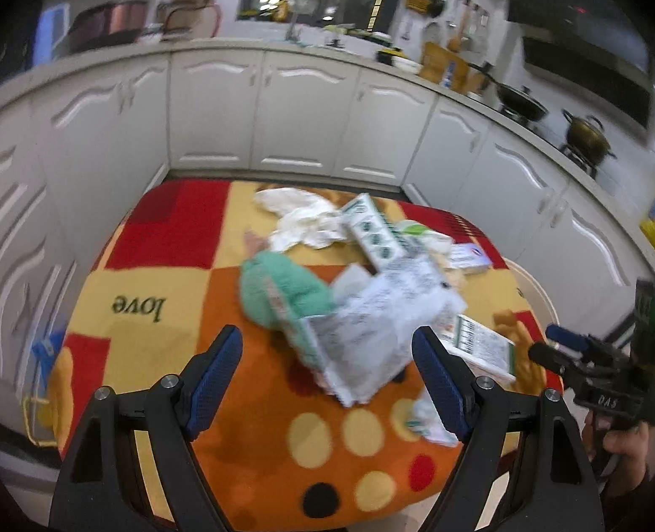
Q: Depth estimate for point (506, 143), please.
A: ~0.766m
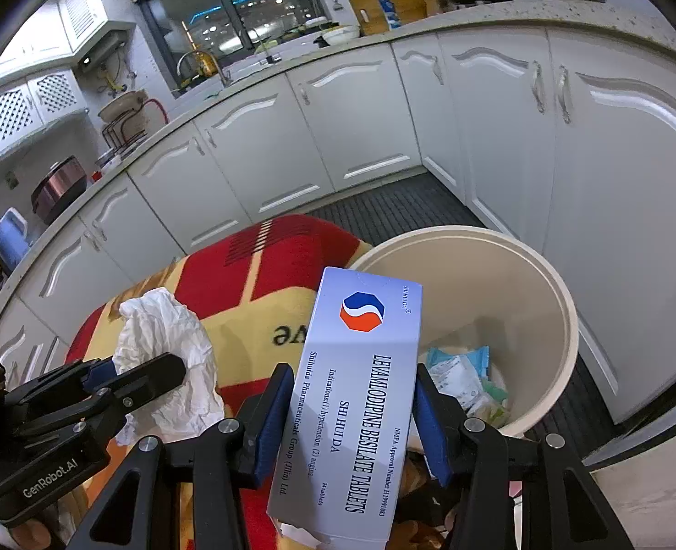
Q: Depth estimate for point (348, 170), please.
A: ~1.328m
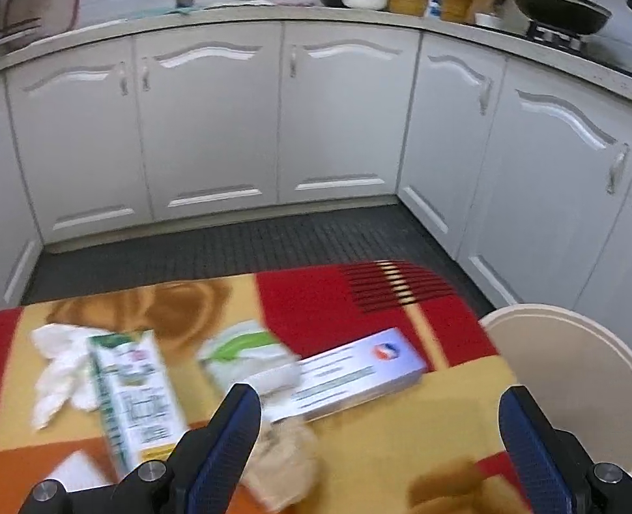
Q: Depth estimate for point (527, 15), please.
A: ~0.958m
